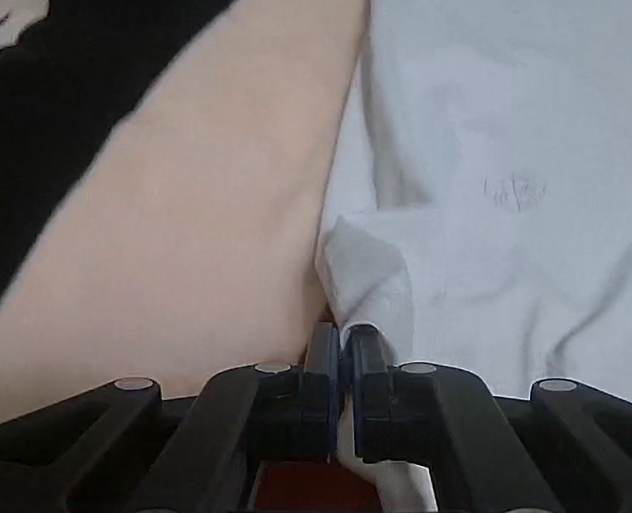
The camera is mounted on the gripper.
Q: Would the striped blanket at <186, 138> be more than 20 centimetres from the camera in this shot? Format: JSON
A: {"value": true}
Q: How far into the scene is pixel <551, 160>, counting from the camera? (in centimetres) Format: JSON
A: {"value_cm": 31.9}
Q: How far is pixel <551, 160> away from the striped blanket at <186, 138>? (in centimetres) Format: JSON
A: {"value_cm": 18.7}
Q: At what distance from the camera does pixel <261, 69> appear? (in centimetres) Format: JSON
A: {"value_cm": 29.9}
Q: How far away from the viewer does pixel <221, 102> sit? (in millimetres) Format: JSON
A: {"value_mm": 283}
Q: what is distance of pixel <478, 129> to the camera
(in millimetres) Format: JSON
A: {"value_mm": 318}
